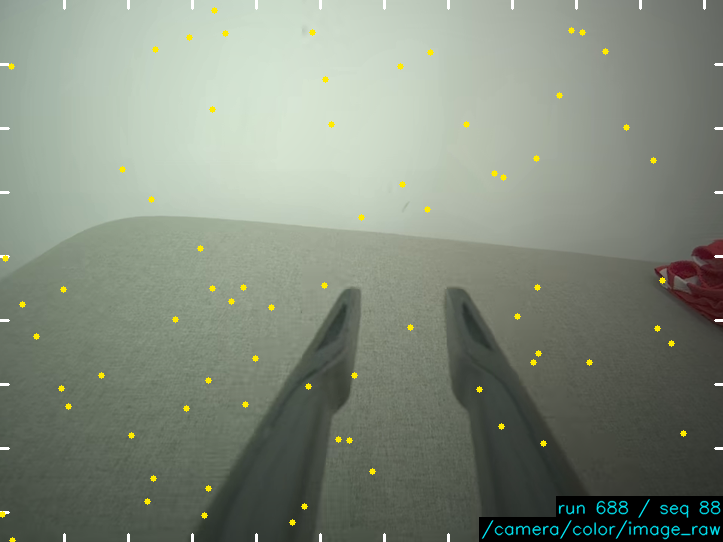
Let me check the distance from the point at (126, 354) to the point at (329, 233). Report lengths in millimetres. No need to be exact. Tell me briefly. approx 274 millimetres
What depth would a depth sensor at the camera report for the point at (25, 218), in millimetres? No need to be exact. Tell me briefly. Somewhere near 636 millimetres.
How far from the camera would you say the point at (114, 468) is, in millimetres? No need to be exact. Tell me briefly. Approximately 199 millimetres.
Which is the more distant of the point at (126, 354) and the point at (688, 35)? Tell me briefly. The point at (688, 35), it's more distant.
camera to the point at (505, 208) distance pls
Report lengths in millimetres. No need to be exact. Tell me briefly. It's about 648 millimetres away.
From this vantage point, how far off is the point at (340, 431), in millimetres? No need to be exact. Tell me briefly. It's 228 millimetres away.
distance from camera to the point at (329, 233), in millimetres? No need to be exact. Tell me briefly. 486 millimetres from the camera.
